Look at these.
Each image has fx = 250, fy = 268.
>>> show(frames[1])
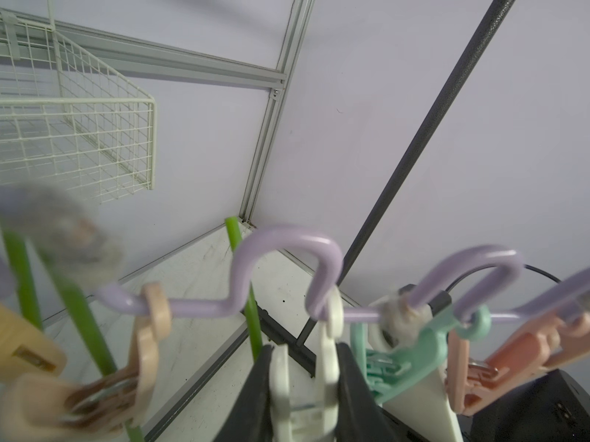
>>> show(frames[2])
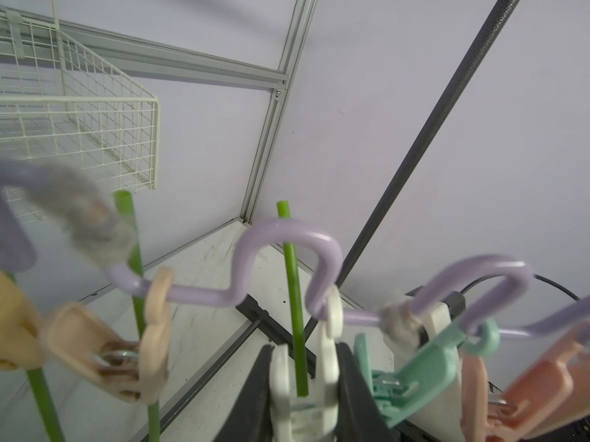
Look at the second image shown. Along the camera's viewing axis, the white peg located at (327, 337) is 9 centimetres out.
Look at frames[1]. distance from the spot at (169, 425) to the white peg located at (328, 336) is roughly 42 centimetres
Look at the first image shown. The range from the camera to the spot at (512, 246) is 49 centimetres.
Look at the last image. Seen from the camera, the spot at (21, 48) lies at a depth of 23 centimetres.
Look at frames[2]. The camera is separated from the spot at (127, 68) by 32 centimetres.
